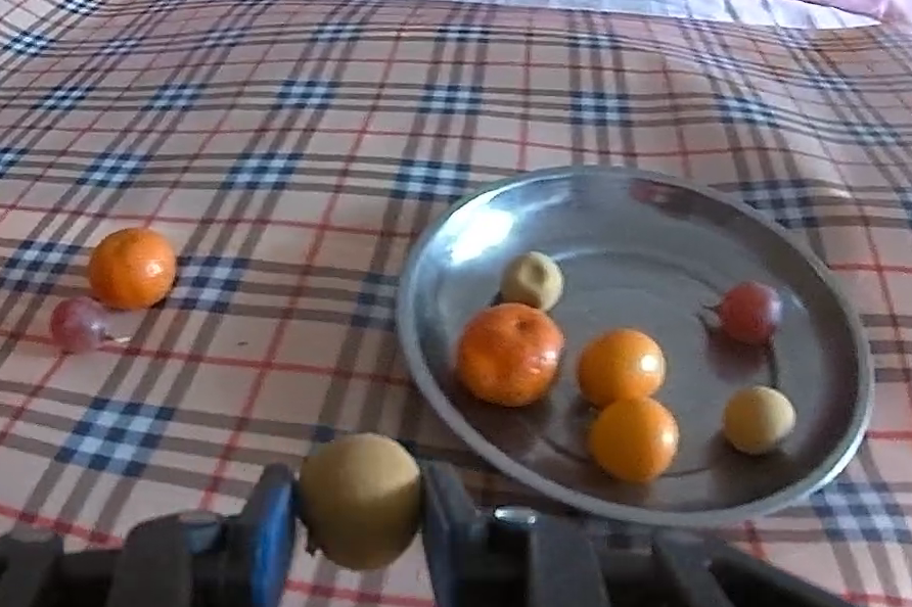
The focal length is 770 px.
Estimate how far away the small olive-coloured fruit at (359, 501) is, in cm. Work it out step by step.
Real size ≈ 2.4 cm
Edge pixels: (359, 433), (359, 570)
Size in pixels = 570 - 433 = 137 px
Depth = focal length × real size / size in pixels = 770 × 2.4 / 137 = 13.5 cm
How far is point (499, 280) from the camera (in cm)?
35.7
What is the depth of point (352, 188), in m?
0.420
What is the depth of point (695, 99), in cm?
46.0
